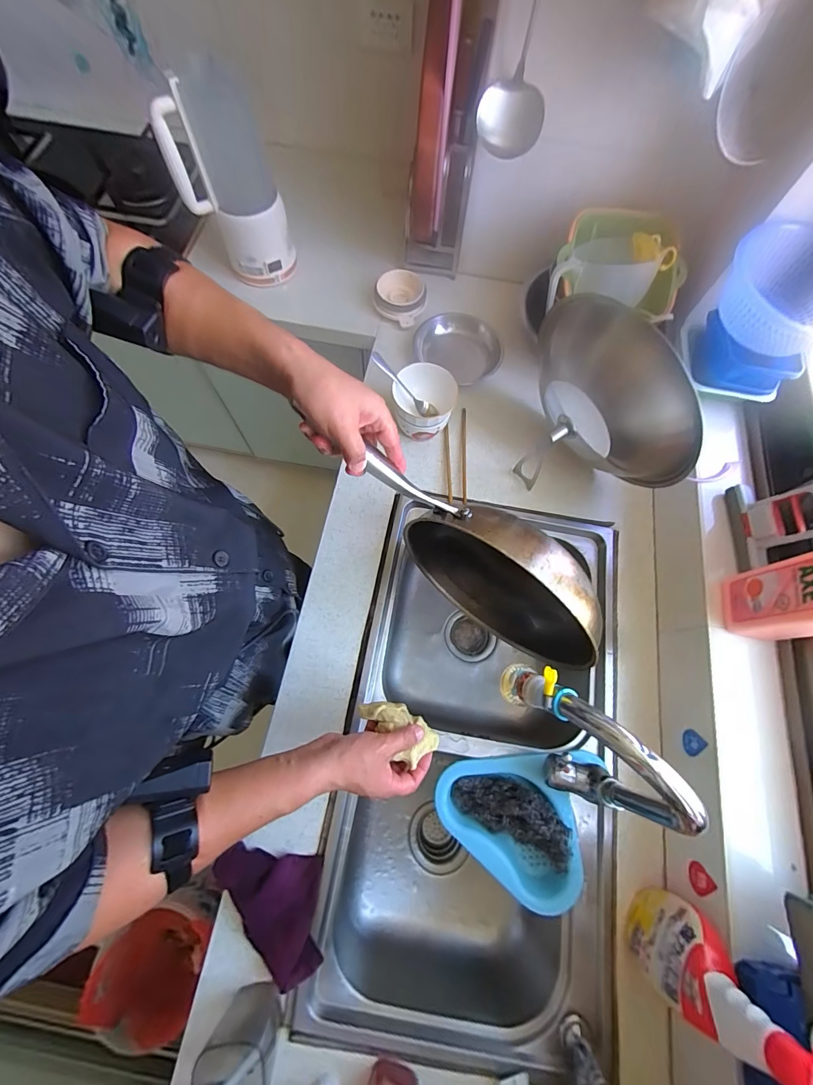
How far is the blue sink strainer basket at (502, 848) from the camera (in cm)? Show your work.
Edges: (543, 752), (543, 917)
True span ≈ 24.5 cm
Span in pixels = 917 - 752 = 165 px
Focal length ≈ 400 px
Depth = focal length * true span / span in pixels = 400 * 24.5 / 165 = 59.4 cm
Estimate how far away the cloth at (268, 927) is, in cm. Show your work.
Edges: (284, 854), (284, 994)
True span ≈ 18.4 cm
Span in pixels = 994 - 854 = 140 px
Depth = focal length * true span / span in pixels = 400 * 18.4 / 140 = 52.6 cm
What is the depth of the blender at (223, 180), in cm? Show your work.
Edges: (190, 61), (280, 284)
True span ≈ 46.2 cm
Span in pixels = sqrt((280 - 190)^2 + (284 - 61)^2) = 240 px
Depth = focal length * true span / span in pixels = 400 * 46.2 / 240 = 77.0 cm
